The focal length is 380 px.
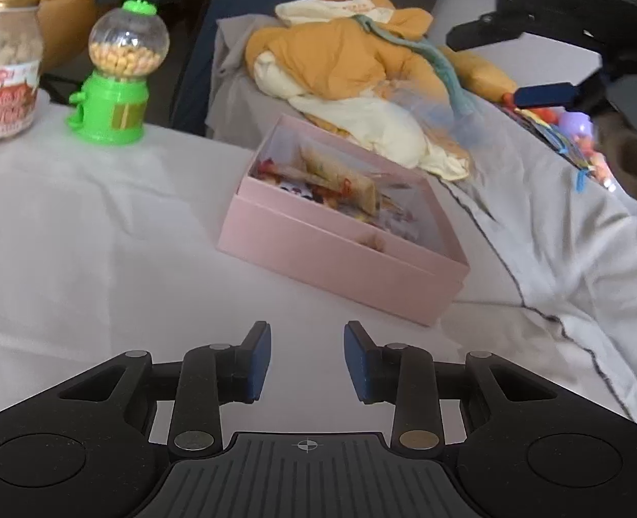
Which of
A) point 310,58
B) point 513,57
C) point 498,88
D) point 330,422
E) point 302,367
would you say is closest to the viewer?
point 330,422

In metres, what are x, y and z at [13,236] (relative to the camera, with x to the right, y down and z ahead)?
(-0.208, -0.012, 0.199)

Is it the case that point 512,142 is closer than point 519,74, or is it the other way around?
point 512,142

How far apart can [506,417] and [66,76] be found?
2.346 meters

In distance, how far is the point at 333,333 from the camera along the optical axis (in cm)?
27.7

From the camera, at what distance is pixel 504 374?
0.084m

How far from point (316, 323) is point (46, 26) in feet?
4.866

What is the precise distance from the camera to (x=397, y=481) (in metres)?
0.052

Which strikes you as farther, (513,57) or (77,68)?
(77,68)

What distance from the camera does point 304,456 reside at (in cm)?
5.8

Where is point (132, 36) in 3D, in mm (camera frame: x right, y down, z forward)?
(-181, -215, 294)

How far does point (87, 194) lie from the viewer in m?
0.268

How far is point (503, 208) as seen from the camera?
96.0 cm

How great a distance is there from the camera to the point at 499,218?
3.161 ft

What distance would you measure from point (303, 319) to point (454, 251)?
15.6cm

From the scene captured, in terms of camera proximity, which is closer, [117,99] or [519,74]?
[117,99]

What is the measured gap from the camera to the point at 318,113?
942 millimetres

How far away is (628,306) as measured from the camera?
62.5 centimetres

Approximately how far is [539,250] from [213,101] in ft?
4.310

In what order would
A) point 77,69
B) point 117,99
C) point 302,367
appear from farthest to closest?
point 77,69 → point 117,99 → point 302,367

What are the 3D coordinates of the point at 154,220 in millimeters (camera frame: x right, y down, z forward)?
(-131, -29, 284)

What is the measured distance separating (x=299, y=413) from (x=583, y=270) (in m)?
0.830

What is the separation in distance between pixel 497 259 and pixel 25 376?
2.798ft
